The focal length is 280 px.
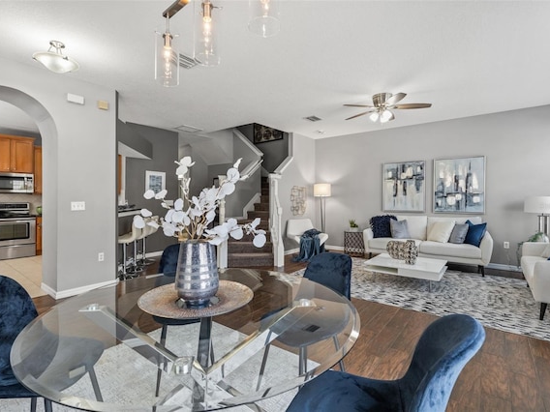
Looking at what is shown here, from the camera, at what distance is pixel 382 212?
631cm

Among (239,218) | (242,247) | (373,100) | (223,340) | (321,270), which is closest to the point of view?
(223,340)

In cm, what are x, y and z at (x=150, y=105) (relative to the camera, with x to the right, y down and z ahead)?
(-201, -161, 451)

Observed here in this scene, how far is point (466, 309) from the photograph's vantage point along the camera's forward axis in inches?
127

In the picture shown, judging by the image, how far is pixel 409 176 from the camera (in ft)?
19.7

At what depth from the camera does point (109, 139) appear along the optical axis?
374cm

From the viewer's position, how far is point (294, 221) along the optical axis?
6209 millimetres

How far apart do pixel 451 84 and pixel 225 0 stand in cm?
318

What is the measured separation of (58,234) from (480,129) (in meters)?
6.81

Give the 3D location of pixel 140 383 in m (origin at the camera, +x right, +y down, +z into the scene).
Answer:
(-0.58, 0.77, 1.21)

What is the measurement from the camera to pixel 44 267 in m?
3.59

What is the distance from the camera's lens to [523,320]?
294cm

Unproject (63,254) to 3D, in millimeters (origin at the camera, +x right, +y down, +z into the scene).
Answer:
(-2542, 585, 3322)

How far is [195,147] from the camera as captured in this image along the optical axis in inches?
302

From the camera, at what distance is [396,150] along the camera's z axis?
618cm

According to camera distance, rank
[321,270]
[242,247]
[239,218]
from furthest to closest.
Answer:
[239,218] > [242,247] > [321,270]

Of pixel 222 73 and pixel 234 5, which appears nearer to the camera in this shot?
pixel 234 5

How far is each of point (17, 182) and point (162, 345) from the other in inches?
261

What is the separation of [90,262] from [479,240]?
586 centimetres

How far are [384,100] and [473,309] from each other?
2.89 metres

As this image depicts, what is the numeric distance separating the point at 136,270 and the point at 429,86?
518 centimetres

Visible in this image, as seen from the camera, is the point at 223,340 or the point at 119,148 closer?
the point at 223,340

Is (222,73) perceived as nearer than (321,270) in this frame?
No
